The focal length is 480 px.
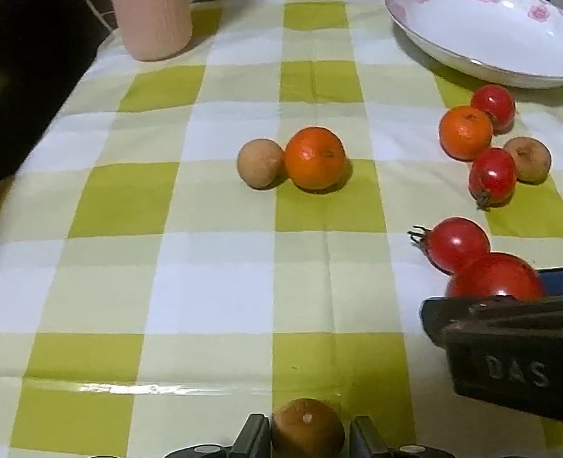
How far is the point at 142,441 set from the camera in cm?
17.1

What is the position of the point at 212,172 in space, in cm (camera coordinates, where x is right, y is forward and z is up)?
(-3.9, 27.3, 3.3)

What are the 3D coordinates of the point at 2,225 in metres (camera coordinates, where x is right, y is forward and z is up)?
(-0.168, 0.256, 0.009)

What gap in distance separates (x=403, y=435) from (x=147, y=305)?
0.13 meters

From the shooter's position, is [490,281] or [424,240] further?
[424,240]

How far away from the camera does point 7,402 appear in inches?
7.14

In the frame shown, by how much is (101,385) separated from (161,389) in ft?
0.09

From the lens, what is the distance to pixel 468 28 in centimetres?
38.1

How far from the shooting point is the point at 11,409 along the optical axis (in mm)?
179

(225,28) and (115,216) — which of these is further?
(225,28)

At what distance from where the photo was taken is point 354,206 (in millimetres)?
254

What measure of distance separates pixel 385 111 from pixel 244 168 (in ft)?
0.37

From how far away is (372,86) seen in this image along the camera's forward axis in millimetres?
330

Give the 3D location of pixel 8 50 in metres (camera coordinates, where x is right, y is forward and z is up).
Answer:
(-0.258, 0.385, 0.181)

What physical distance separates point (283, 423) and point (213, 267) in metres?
0.10

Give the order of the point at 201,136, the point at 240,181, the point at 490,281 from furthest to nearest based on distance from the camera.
the point at 201,136
the point at 240,181
the point at 490,281

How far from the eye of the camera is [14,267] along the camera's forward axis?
9.19 inches

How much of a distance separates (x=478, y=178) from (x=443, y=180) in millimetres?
26

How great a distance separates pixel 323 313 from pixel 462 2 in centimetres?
35.6

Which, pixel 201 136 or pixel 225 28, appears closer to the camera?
pixel 201 136

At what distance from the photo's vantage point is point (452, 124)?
0.27 meters

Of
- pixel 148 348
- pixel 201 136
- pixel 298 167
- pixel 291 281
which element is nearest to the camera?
pixel 148 348

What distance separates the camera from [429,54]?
330 millimetres
